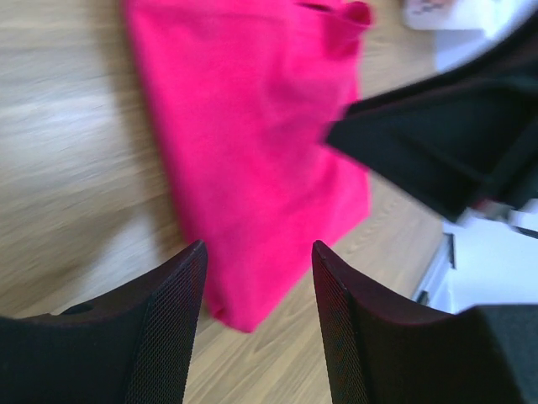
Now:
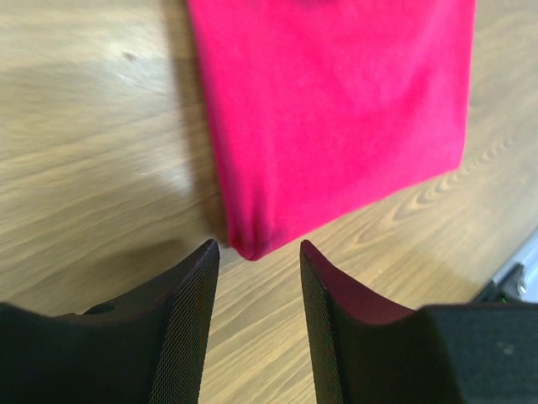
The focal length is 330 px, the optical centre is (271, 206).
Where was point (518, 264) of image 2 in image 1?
[423, 291]
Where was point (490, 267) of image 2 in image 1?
hidden
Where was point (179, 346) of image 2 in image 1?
on the gripper
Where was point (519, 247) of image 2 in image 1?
[422, 276]
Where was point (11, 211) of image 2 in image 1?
out of view
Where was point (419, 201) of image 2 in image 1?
hidden
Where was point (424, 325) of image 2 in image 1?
on the gripper
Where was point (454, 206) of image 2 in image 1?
[364, 261]
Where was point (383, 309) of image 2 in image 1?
on the gripper
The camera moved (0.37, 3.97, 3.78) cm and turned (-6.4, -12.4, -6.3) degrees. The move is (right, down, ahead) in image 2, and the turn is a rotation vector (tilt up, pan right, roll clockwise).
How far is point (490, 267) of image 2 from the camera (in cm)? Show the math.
Same point in image 1: hidden, so can't triangulate
Estimated depth ~ 43.9 cm
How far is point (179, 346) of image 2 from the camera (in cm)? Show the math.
Same point in image 1: it moves with the camera, so can't triangulate
Estimated depth ~ 8.1 cm
